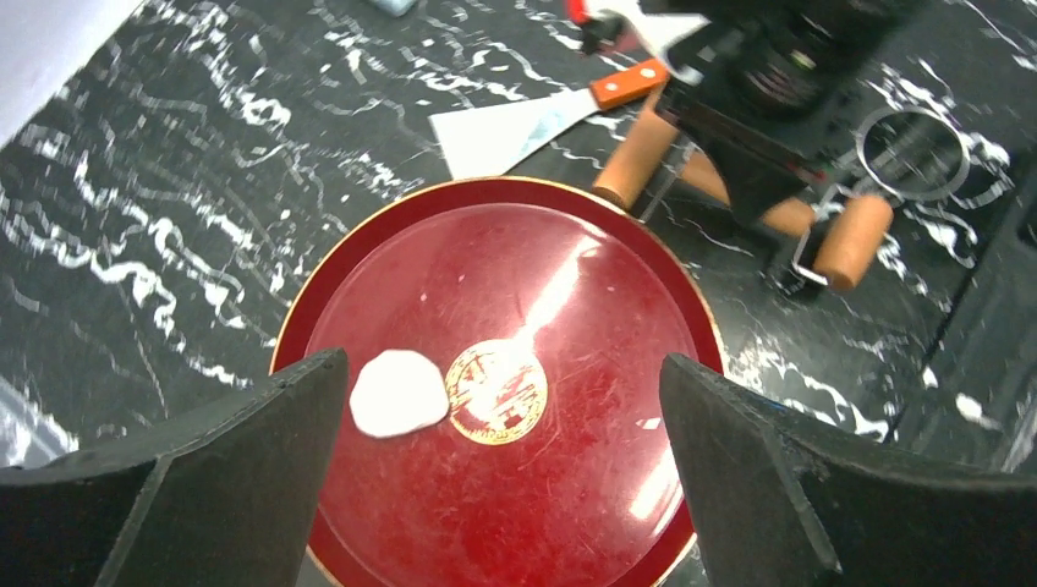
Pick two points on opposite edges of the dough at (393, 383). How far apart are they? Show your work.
Actual size ≈ 5.8 cm
Endpoints: (385, 351), (406, 433)
Size in the image = sqrt((406 - 385)^2 + (433 - 351)^2) = 85 px
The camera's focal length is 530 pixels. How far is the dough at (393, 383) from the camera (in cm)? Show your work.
Depth = focal length * actual size / size in the image = 530 * 5.8 / 85 = 36.2 cm
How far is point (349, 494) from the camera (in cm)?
35.2
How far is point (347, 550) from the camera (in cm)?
34.2
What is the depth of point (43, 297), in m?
0.408
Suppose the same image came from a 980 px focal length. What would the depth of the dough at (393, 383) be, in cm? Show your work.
Depth = focal length * actual size / size in the image = 980 * 5.8 / 85 = 66.9 cm
